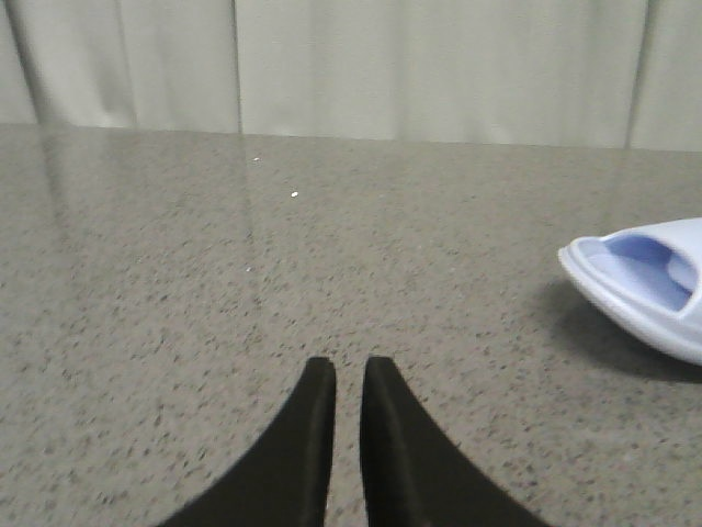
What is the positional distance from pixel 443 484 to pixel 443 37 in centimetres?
57.3

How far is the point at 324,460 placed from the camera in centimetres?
7.6

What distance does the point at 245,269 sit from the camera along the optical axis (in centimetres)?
32.9

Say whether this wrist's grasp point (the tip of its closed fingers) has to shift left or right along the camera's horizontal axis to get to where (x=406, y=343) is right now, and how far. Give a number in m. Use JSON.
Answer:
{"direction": "right", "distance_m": 0.027}

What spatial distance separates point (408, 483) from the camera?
70 millimetres

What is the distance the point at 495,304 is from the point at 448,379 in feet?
0.24

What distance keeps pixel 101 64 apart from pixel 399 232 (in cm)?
41.4

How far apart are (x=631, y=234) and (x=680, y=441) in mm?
115

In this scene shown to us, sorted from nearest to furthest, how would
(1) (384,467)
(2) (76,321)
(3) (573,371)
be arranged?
1. (1) (384,467)
2. (3) (573,371)
3. (2) (76,321)

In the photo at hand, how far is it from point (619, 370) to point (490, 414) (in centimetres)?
7.4

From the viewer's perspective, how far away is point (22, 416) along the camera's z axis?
21.4 centimetres

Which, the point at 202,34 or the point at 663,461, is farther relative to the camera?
the point at 202,34

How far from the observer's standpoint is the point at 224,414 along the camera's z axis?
8.59 inches

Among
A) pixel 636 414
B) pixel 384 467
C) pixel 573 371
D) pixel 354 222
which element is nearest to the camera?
pixel 384 467

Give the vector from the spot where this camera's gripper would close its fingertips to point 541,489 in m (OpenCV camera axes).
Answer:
(0.067, 0.053, 0.075)

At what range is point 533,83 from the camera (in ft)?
1.95

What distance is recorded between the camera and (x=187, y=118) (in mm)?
617

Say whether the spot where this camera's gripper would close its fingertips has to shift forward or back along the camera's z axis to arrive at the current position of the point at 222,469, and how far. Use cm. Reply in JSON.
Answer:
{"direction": "forward", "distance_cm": 7.8}

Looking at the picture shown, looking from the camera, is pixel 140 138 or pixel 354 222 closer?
pixel 354 222

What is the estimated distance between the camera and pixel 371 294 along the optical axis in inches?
12.10

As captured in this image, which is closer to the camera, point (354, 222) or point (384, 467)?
point (384, 467)

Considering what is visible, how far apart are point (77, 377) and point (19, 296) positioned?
8.8cm

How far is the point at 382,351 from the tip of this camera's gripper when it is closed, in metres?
0.14

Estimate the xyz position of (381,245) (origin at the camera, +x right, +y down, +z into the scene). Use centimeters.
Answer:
(2.0, 0.2, 36.8)

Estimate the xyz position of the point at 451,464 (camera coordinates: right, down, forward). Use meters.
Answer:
(0.014, 0.031, 0.075)

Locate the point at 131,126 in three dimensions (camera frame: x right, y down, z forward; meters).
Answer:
(-0.253, -0.132, 0.625)

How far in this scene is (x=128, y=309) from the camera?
286 millimetres
